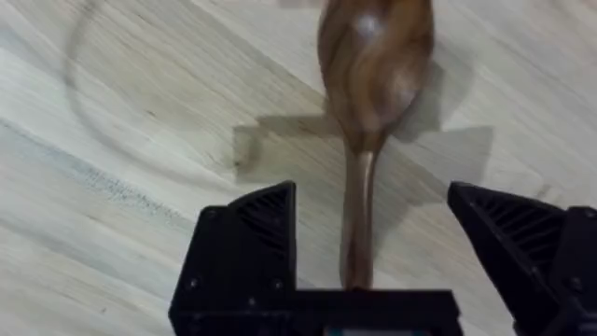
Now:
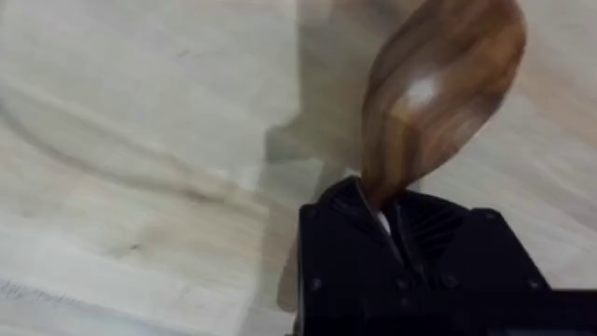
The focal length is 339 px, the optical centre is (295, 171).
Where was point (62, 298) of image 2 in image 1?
[160, 206]
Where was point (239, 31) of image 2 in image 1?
out of view
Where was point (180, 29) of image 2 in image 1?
out of view
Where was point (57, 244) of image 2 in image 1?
[169, 149]
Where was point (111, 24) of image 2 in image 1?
out of view
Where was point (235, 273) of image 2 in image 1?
[322, 207]
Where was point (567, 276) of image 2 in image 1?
out of view
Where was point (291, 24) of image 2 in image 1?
out of view
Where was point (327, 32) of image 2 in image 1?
out of view
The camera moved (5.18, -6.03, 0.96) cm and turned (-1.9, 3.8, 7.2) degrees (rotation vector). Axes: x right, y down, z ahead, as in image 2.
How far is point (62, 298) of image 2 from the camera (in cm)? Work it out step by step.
Same point in image 1: (160, 206)
Lens distortion: small
With the camera's turn undone = (160, 206) rotated by (1.9, -3.8, -7.2) degrees = (139, 214)
Shift in y = 214 - 298 = -84 px
Pixels from centre = 214 - 171 = 43 px
Depth = (focal length * move down - pixels from centre * move ahead) / shift = (339 * (-6.03) - 43 * 0.96) / (-84) = (-2044.17 - 41.28) / (-84) = -2085.45 / (-84) = 24.8 cm
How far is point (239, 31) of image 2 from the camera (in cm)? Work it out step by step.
Same point in image 1: out of view, so can't triangulate
Depth by eye ≈ 18.5 cm
